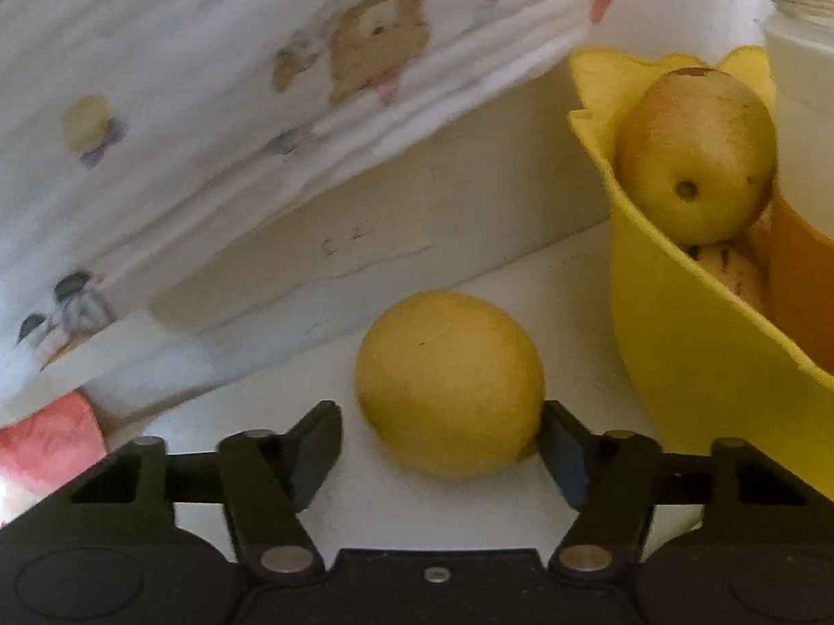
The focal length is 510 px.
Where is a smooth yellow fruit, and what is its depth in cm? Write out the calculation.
Position in the image: (448, 372)
Edge pixels: (355, 383), (543, 383)
Apparent size = 543 - 355 = 188 px
True size ≈ 4.7 cm
Distance = focal length × true size / apparent size = 510 × 4.7 / 188 = 12.8 cm
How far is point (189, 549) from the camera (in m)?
0.053
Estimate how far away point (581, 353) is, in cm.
18.2
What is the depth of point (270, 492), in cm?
7.2
